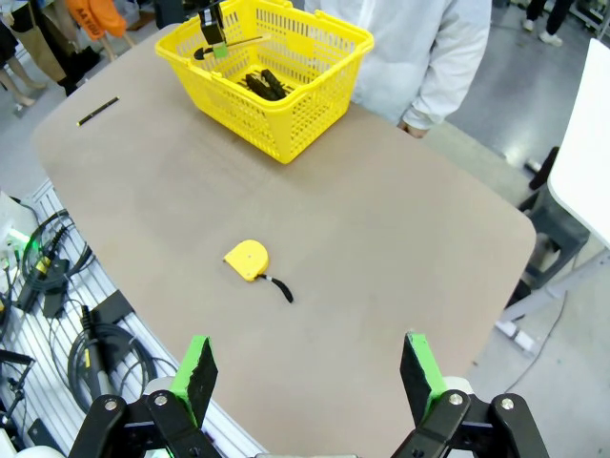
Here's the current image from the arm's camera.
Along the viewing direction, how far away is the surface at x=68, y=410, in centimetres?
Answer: Roughly 57.2 centimetres from the viewpoint.
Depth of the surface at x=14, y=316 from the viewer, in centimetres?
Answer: Maybe 66.9 centimetres.
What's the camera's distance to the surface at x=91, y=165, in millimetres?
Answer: Maybe 672 millimetres.
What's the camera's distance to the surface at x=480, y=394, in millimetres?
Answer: Around 1245 millimetres.
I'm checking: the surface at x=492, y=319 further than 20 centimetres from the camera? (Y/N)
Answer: Y
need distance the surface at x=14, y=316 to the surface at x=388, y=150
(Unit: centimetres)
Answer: My estimate is 100.7 centimetres.
